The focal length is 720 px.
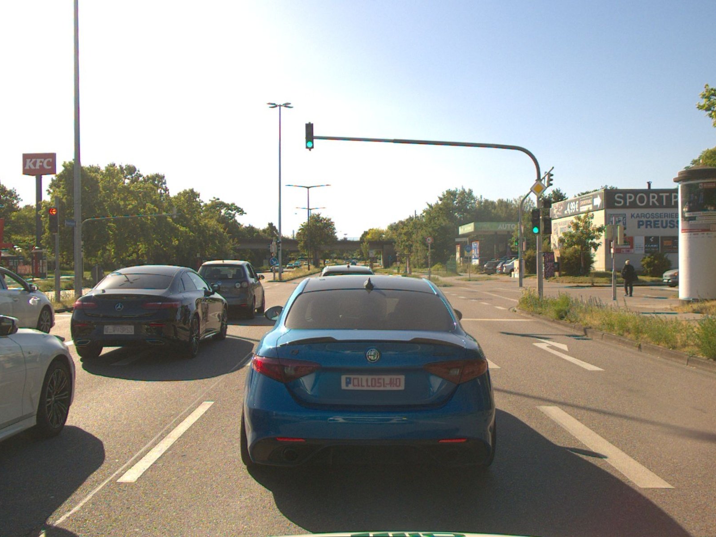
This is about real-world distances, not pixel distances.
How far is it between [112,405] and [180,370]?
2515mm

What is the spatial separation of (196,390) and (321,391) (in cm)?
447

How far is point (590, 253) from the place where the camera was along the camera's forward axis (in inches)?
2145

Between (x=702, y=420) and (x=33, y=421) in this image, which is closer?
(x=33, y=421)

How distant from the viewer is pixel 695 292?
2243 centimetres

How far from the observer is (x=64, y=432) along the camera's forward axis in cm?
660

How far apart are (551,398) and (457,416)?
433 cm

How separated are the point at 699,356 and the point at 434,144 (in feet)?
47.6

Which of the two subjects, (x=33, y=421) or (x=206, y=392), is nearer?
(x=33, y=421)

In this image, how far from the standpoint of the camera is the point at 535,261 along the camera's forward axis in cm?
6231

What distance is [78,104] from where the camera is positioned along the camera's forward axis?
84.1 ft

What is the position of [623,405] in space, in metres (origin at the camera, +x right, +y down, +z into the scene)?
(2.99, 1.47, 8.10)

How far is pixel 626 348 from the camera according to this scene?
1387cm

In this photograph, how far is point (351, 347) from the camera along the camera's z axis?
464cm

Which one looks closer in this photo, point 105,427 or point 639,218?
point 105,427

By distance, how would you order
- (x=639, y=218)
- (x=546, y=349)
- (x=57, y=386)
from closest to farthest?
(x=57, y=386)
(x=546, y=349)
(x=639, y=218)

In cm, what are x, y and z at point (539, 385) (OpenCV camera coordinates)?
(238, 146, 945)

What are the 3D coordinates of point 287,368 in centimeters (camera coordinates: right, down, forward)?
(-46, 62, 473)

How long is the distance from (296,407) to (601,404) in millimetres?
4742

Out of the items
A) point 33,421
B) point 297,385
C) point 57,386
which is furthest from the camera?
point 57,386

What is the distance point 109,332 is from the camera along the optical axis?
10687mm

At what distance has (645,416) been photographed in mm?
7523

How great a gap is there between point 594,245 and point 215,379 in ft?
156
